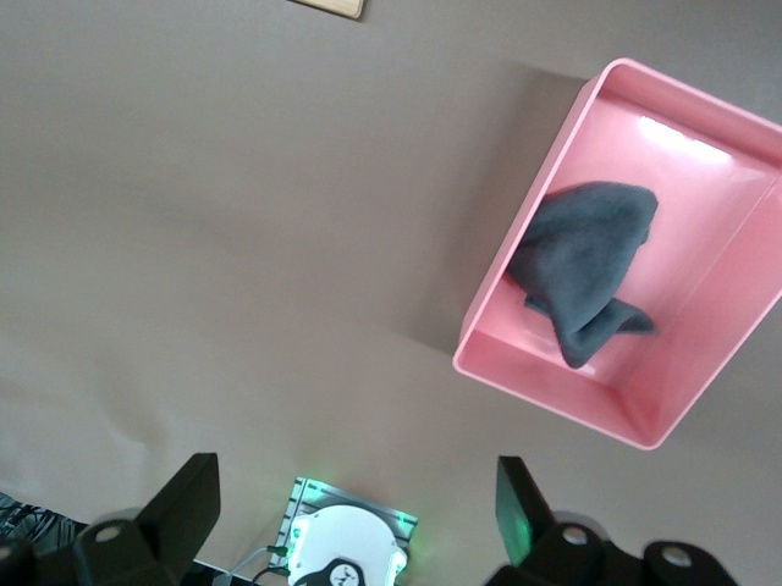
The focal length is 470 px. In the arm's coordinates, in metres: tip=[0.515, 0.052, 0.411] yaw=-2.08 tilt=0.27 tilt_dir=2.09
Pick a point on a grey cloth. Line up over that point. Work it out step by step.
Grey cloth: pixel (584, 235)
Going straight down, the gripper lands at: (430, 226)
Offset right in the picture ≈ 0.167 m
Offset up in the picture ≈ -0.001 m
Picture right, in the arm's axes = (cos(yaw), sin(yaw)) = (cos(-2.08), sin(-2.08)) = (-0.487, -0.873)
Picture up, in the arm's axes = (-sin(yaw), cos(yaw)) = (0.873, -0.487)
Move = offset right × picture right + offset up × picture up = 0.167 × (-0.487, -0.873) + (-0.001) × (0.873, -0.487) = (-0.082, -0.145) m
Goal = tip + move = (0.515, 0.052) + (-0.082, -0.145) = (0.433, -0.093) m
Length of the move = √((-0.082)² + (-0.145)²) = 0.167 m
Already lined up (within 0.02 m)? 0.167 ≥ 0.02, so no
